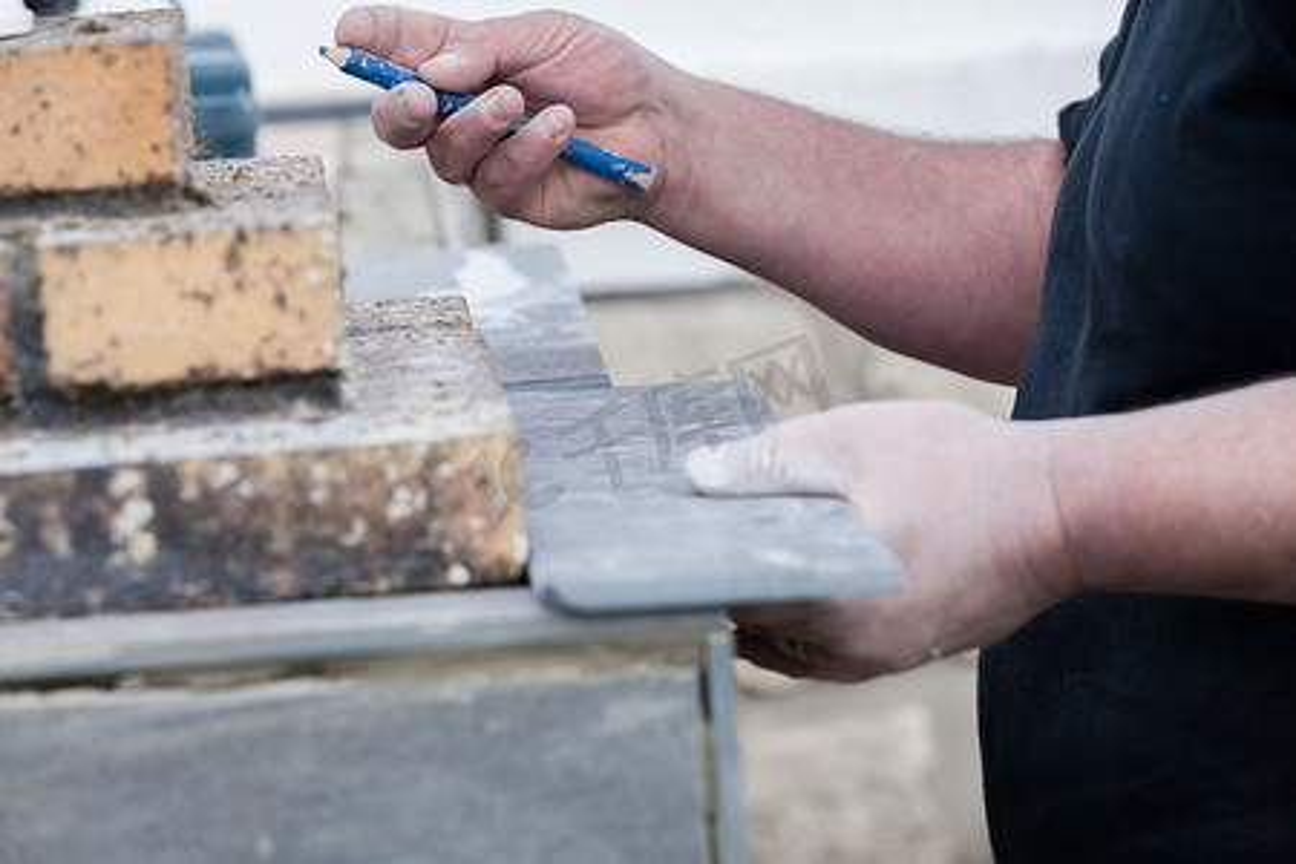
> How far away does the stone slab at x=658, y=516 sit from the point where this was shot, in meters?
0.951 m
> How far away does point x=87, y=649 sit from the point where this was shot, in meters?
0.864 m
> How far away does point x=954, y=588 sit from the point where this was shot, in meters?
0.993 m
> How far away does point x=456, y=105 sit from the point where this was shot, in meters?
1.344 m
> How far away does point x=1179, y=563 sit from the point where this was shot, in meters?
1.016 m
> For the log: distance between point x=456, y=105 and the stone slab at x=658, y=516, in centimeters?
46.6 cm
